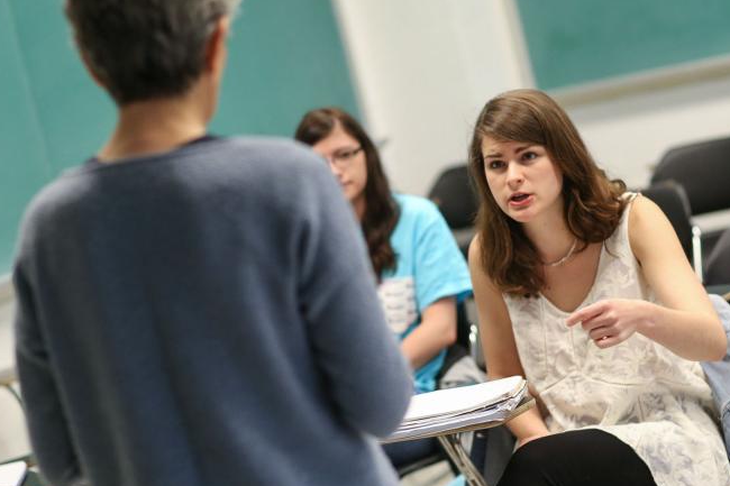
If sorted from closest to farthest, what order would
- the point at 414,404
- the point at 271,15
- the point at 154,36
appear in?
the point at 154,36 → the point at 414,404 → the point at 271,15

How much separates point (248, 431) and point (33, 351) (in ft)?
1.08

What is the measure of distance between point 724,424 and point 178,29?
2.49 meters

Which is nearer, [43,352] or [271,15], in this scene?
[43,352]

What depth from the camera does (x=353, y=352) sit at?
98.9 inches

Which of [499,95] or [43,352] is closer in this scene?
[43,352]

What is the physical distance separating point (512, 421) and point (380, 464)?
2.24m

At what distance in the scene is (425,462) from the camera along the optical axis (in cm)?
607

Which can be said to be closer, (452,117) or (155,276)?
(155,276)

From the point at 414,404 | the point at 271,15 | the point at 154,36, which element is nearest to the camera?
the point at 154,36

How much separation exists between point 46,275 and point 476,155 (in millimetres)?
2575

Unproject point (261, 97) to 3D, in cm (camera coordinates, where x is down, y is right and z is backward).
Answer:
(-73, -52, -1147)

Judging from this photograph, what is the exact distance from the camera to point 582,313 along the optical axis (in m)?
3.73

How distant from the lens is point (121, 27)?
240 cm

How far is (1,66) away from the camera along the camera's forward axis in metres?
8.38

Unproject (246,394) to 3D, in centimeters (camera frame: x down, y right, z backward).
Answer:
(17, -13, -252)

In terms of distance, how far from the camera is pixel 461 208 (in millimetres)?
10780

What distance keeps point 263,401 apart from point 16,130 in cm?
606

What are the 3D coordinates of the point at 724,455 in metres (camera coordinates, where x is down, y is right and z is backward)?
(0.43, 0.73, -4.66)

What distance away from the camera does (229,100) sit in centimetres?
1093

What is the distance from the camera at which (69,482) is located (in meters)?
2.82

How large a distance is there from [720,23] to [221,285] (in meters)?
9.51

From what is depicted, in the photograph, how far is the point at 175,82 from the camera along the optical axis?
2.49 metres
